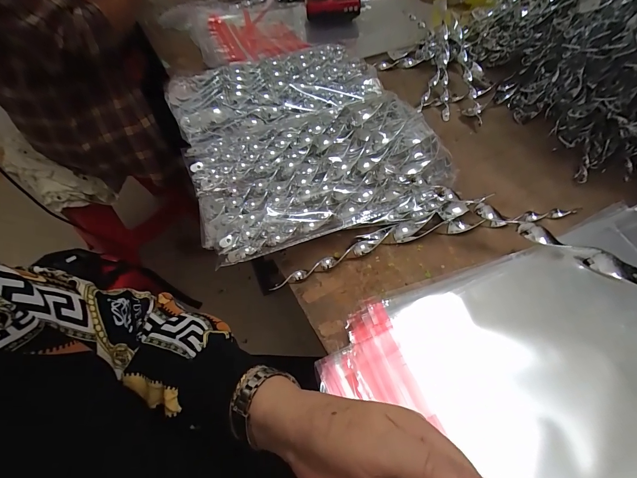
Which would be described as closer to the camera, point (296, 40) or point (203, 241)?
point (203, 241)

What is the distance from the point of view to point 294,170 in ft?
1.204

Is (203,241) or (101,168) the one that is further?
(101,168)

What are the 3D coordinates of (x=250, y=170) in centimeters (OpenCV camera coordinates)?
(-7.6, -7.7, 36.3)

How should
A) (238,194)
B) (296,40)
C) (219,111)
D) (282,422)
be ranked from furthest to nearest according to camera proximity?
(296,40)
(219,111)
(238,194)
(282,422)

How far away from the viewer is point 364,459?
181 mm

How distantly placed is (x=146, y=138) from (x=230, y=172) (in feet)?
1.650

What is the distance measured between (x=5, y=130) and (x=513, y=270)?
1.089m

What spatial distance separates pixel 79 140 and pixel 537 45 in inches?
35.89

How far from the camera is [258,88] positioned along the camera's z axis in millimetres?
453

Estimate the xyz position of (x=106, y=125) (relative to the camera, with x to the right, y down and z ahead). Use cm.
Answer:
(-44.7, -23.9, 68.0)

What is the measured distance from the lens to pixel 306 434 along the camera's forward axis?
0.651ft

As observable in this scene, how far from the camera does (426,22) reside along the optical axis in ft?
2.339

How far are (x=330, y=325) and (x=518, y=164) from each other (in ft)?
1.211

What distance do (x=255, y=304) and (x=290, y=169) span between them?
84.0 centimetres

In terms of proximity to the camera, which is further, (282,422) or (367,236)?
(367,236)

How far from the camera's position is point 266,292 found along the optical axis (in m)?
1.118

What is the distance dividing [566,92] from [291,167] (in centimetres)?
45.1

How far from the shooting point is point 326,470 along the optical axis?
0.646ft

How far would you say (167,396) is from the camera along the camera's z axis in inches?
9.94

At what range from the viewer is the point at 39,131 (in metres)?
0.685

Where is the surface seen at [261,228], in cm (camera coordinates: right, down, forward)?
(-5.8, -1.1, 32.8)

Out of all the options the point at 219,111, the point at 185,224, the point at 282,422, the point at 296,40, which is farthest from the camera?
the point at 185,224
